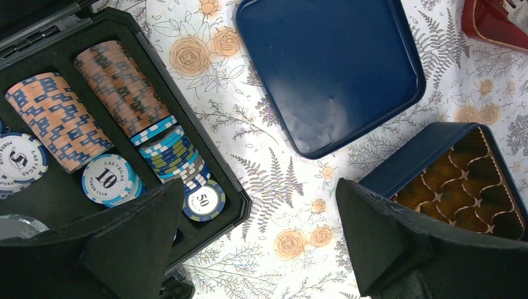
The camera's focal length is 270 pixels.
Q: Is the blue lid at (x=332, y=48) right of the gripper or left of it?
A: Right.
Q: Left or right: where is the poker chip case at (x=41, y=49) relative to the jaws?
A: Left.
Q: I need to center on the cloth at (x=279, y=258). Shift left or right?
A: Right.
